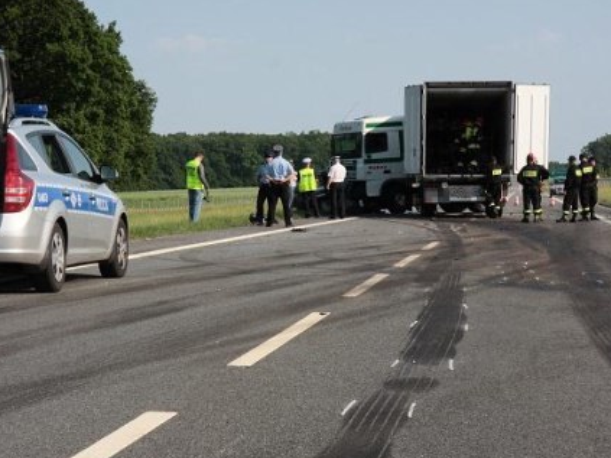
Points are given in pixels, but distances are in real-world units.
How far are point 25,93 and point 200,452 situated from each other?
5137 cm

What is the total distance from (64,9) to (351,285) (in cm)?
4500

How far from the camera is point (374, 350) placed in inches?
287

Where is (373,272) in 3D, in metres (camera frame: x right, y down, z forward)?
(0.81, 0.52, 13.13)

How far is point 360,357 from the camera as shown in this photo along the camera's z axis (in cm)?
700

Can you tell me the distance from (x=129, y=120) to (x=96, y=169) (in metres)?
48.2

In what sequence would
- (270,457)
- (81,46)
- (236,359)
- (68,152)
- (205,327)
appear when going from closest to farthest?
(270,457)
(236,359)
(205,327)
(68,152)
(81,46)

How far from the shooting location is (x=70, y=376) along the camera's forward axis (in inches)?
247

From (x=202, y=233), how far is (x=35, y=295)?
11.6 metres

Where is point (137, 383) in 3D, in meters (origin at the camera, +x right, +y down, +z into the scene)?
(-0.94, 0.87, 6.07)

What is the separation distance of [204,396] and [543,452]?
187cm

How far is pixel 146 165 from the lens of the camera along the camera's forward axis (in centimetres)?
6117

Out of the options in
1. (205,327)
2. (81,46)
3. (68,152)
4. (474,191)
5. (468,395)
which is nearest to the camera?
(468,395)

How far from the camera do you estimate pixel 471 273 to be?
13026 millimetres

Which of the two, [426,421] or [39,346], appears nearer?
[426,421]

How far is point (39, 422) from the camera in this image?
5.11m

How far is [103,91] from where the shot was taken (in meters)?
55.6

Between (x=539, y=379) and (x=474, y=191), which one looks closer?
(x=539, y=379)

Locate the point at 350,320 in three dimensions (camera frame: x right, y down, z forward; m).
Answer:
(0.36, 0.73, 8.79)

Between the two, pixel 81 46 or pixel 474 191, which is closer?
pixel 474 191

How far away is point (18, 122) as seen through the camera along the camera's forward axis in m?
10.6

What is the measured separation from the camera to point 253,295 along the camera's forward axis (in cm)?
1048

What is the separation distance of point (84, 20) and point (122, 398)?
52983mm
